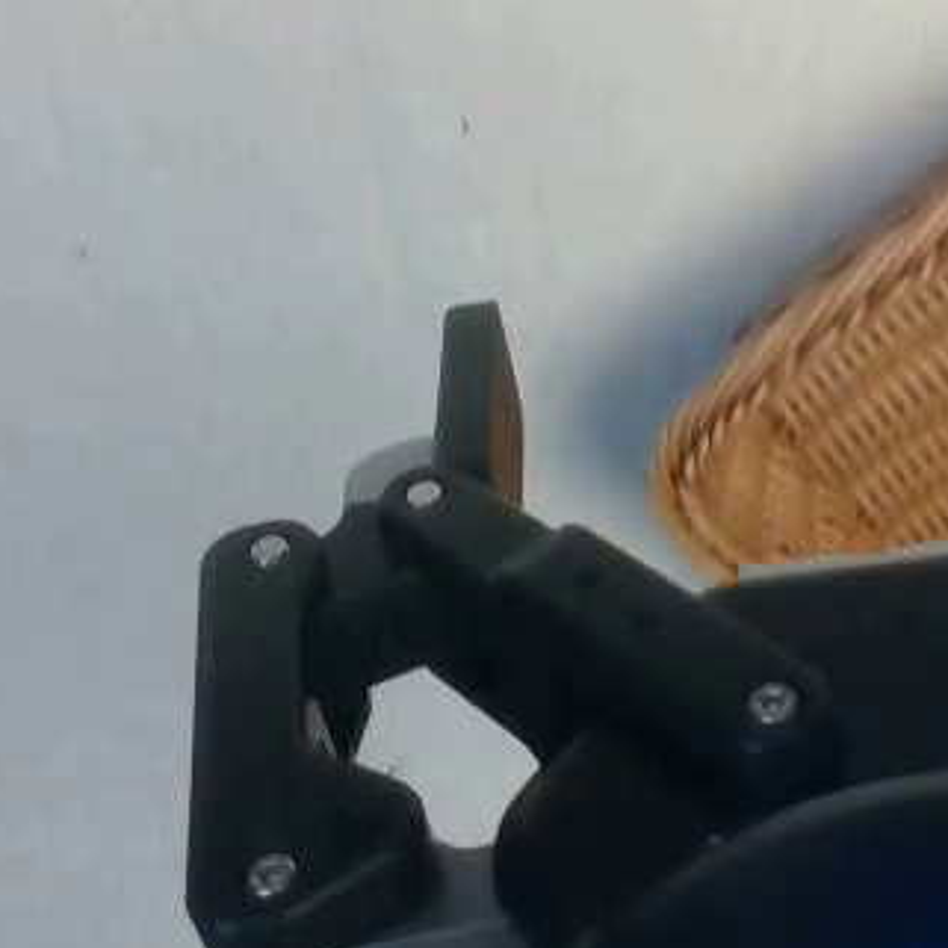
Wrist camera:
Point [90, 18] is 0.0 centimetres above the table.
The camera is 45.6 centimetres above the table.
